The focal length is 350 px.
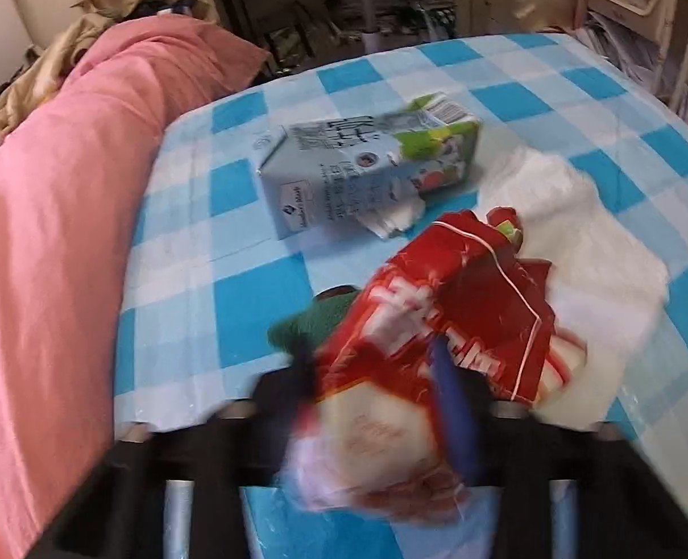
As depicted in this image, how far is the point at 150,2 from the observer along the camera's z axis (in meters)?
0.634

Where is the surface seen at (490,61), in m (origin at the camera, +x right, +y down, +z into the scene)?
(0.146, -0.220, 0.281)

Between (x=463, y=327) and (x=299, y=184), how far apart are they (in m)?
0.094

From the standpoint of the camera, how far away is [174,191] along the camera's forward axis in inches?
9.90

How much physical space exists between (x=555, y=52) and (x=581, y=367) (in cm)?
35.3

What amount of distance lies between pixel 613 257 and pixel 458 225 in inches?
4.67

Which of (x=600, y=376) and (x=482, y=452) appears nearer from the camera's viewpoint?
(x=482, y=452)

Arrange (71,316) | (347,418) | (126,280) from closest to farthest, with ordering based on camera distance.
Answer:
(347,418) → (71,316) → (126,280)

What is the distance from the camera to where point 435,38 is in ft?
3.851

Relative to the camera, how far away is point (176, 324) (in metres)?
0.185

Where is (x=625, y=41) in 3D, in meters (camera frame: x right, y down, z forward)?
(0.732, -0.616, 0.525)

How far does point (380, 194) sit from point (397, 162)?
0.019 meters

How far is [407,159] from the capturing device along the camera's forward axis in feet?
0.535

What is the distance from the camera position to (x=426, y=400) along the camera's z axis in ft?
0.317

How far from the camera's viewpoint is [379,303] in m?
0.103

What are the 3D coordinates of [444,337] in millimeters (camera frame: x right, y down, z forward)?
(31, 18, 105)

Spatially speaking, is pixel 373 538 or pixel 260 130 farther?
pixel 260 130

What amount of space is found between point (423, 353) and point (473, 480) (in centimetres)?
4.6

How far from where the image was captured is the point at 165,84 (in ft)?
1.200

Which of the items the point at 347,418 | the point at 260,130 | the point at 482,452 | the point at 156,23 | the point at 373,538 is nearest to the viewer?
the point at 482,452

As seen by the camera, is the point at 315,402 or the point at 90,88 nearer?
the point at 315,402

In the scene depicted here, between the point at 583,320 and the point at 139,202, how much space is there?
1.055 ft

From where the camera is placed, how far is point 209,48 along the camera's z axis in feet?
1.666
